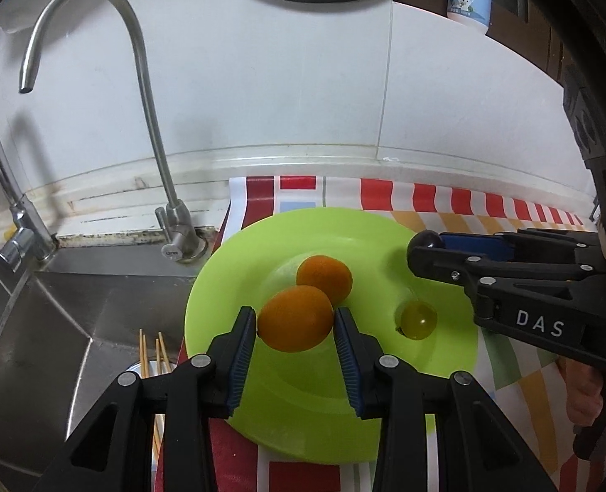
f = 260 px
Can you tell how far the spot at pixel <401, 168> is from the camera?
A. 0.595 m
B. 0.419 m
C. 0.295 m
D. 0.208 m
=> C
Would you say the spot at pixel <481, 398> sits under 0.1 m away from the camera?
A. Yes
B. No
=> A
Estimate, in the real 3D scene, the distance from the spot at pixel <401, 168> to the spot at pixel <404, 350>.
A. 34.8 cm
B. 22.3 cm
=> B
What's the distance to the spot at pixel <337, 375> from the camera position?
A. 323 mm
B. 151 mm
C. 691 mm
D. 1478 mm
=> B
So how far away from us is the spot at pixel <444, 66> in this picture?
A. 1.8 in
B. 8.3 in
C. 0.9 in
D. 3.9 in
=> B
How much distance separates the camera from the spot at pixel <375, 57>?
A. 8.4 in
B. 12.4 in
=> A
